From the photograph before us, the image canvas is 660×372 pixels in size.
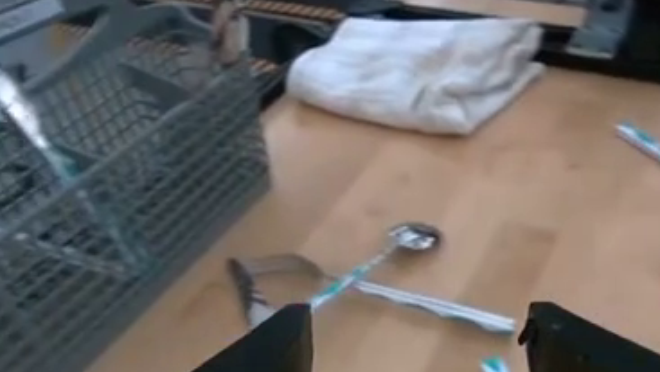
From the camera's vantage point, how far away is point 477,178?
53.3 centimetres

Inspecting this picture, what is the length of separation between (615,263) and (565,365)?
15.64 inches

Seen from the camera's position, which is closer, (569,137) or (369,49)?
(569,137)

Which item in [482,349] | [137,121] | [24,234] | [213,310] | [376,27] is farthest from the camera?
[376,27]

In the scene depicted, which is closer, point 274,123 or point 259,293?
point 259,293

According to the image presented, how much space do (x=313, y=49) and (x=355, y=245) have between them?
297 mm

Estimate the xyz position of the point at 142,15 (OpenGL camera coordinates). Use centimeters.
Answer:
(-14.7, 13.4, -48.2)

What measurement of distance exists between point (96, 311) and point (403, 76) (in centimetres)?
38.1

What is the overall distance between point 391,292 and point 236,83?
20.5 centimetres

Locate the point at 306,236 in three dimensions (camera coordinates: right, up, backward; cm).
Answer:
(-1.9, -4.4, -49.8)

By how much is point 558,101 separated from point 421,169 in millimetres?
189

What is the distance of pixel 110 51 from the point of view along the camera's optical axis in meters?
0.469

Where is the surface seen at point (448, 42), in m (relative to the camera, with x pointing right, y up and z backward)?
(0.132, 0.158, -0.653)

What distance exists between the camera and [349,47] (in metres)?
0.688

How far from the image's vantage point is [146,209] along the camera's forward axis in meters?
0.424

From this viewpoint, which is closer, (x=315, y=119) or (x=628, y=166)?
(x=628, y=166)

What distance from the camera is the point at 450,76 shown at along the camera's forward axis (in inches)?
23.72

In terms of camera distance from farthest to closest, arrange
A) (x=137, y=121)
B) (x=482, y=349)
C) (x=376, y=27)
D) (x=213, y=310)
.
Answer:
1. (x=376, y=27)
2. (x=137, y=121)
3. (x=213, y=310)
4. (x=482, y=349)

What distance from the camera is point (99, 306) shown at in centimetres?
41.0

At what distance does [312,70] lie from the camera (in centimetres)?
65.3

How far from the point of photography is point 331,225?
0.505 m

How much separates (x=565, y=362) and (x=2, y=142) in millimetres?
406

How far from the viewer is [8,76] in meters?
0.402
